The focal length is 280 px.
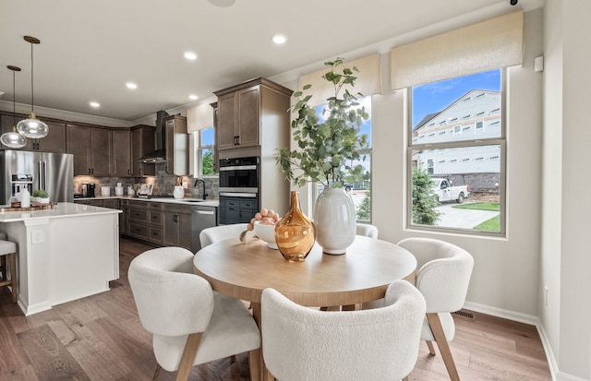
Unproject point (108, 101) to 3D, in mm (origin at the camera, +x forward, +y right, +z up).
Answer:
(5012, -3332, 1580)

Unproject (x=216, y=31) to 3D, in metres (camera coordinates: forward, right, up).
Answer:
(2.71, -0.76, 1.53)

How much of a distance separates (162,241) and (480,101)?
483cm

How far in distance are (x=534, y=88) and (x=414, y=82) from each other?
0.92 meters

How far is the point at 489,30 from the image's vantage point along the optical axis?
92.0 inches

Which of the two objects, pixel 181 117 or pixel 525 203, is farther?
pixel 181 117

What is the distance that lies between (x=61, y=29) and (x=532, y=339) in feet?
15.6

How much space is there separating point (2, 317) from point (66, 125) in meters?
4.31

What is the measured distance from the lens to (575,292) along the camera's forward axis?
4.99 ft

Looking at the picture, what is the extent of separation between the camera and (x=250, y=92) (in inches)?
137

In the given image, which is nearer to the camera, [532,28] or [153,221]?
[532,28]

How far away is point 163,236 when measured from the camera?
476 cm

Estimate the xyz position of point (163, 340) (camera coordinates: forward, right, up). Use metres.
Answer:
(1.20, -0.56, -0.64)

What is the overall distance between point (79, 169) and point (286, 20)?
5371 millimetres

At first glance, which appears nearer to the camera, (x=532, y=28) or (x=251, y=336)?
(x=251, y=336)

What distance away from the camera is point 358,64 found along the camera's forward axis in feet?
10.1

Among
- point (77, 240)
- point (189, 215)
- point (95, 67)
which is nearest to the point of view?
point (77, 240)

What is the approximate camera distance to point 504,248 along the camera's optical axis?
237 cm

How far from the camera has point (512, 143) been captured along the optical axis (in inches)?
91.5

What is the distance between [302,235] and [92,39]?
3.09m

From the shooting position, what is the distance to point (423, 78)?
2672 mm

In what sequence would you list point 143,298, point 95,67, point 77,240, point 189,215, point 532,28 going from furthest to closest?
point 189,215
point 95,67
point 77,240
point 532,28
point 143,298

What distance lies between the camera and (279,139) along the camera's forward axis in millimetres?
3652
